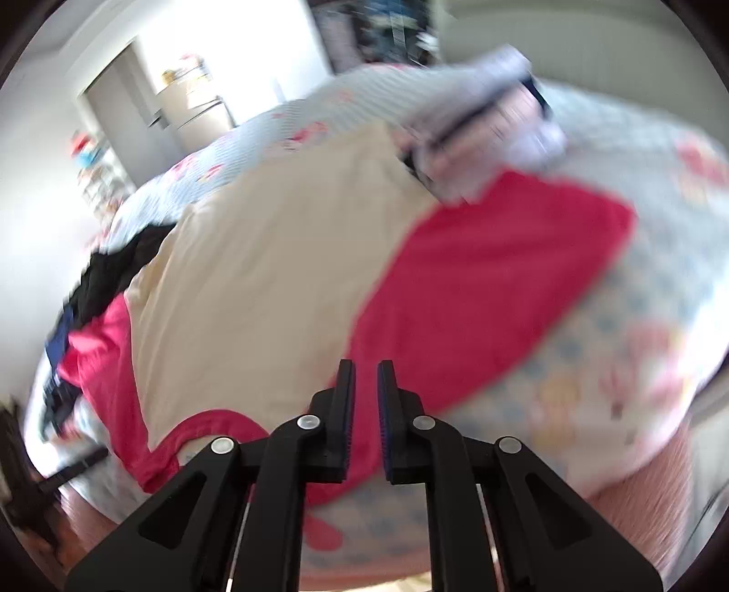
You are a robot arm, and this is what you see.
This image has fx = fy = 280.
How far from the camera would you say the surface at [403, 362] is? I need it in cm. The depth is 21.6 centimeters.
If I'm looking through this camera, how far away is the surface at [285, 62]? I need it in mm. About 1471 millimeters from the camera.
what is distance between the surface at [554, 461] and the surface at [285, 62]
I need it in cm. That's roughly 239.3 centimeters.
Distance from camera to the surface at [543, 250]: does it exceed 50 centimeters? nope
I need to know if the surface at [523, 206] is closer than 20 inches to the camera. yep
